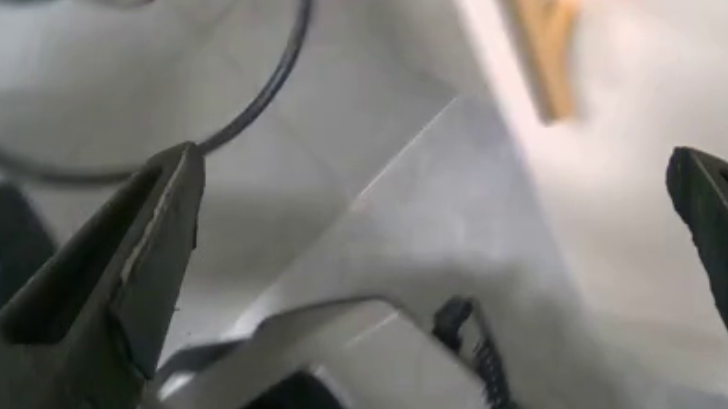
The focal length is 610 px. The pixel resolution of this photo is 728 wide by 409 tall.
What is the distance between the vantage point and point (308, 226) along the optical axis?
97.3 cm

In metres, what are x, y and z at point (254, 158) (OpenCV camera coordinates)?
(-0.147, -0.064, 0.843)

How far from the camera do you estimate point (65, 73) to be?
25.57 inches

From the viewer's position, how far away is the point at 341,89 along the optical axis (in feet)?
2.83

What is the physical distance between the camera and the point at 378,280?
902mm

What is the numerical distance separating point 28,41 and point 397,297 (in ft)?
1.79

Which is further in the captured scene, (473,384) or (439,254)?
(439,254)

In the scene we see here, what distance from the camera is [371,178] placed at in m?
0.99

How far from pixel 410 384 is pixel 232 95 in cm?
42.4

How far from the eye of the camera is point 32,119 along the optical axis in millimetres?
656

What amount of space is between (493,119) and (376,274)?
29.9 cm

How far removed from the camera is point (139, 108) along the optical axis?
2.346 feet

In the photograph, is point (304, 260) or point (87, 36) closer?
point (87, 36)

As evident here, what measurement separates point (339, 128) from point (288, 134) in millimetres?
85

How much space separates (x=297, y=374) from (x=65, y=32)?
417mm

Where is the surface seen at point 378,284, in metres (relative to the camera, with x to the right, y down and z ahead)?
(0.023, 0.117, 0.904)

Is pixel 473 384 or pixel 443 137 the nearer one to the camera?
pixel 473 384

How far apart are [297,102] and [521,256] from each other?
0.37 metres

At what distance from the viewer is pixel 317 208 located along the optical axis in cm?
96.1

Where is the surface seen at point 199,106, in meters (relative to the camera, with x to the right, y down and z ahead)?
(-0.200, -0.120, 0.754)

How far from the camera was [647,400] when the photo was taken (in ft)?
2.18
